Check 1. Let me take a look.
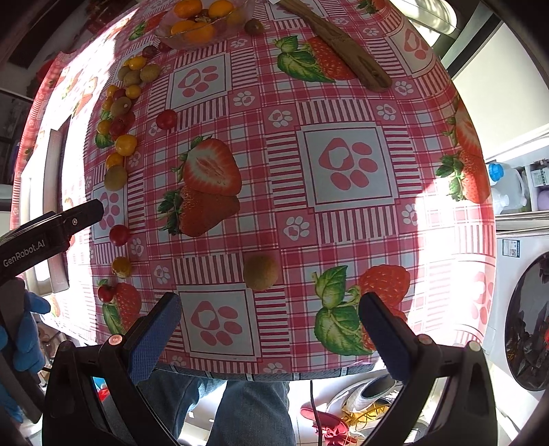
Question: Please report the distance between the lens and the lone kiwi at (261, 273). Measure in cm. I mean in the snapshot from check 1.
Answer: 14.6

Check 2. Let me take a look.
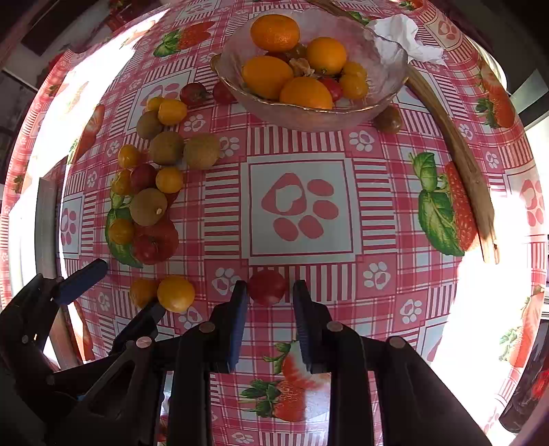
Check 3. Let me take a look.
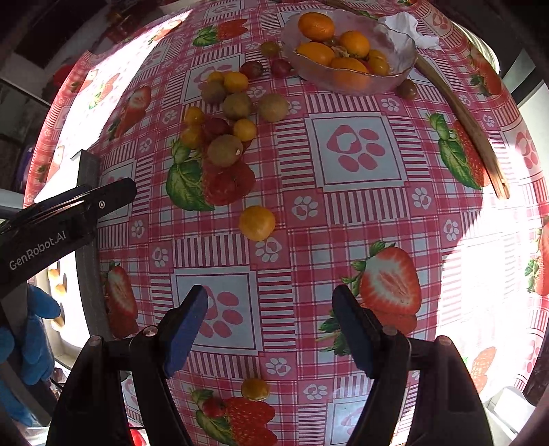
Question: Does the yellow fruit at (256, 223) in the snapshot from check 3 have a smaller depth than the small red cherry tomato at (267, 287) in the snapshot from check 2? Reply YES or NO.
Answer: NO

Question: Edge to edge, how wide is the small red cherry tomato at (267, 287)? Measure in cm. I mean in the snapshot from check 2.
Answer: 2.3

